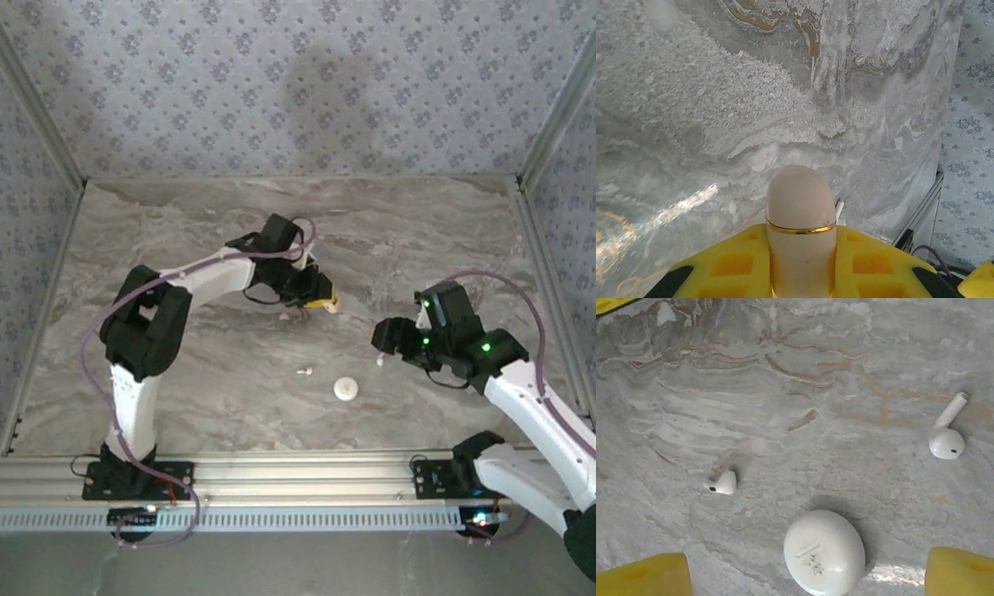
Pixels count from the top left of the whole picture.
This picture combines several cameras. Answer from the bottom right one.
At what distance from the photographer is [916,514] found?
212mm

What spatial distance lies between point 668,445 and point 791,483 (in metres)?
0.12

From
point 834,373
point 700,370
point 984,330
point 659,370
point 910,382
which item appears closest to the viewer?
point 984,330

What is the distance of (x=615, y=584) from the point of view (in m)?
0.08

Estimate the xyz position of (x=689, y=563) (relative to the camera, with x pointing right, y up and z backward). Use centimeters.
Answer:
(-8.3, -9.0, -32.1)

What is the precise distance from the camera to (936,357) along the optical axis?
195mm

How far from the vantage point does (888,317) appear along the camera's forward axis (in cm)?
20.6

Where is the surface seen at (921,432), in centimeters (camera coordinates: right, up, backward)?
(6.6, 0.8, -20.5)

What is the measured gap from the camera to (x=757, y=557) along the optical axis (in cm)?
27.9

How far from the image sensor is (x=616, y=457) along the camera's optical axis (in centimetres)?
36.0

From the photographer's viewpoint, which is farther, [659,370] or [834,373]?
[659,370]

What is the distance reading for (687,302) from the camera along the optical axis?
0.29 metres

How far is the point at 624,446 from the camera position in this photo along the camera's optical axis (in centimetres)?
35.3

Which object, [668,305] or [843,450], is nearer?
[843,450]

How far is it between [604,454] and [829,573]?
25.3cm

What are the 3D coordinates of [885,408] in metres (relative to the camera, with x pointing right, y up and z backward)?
(0.049, 0.021, -0.214)

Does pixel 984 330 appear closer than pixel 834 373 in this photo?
Yes

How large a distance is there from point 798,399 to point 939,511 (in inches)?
4.05

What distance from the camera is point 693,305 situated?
0.29 metres

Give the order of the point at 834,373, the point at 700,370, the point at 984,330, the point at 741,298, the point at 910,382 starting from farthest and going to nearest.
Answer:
the point at 700,370, the point at 741,298, the point at 834,373, the point at 910,382, the point at 984,330

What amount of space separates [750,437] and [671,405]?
0.08 meters

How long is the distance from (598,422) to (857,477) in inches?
10.38

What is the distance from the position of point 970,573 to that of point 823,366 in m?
0.17
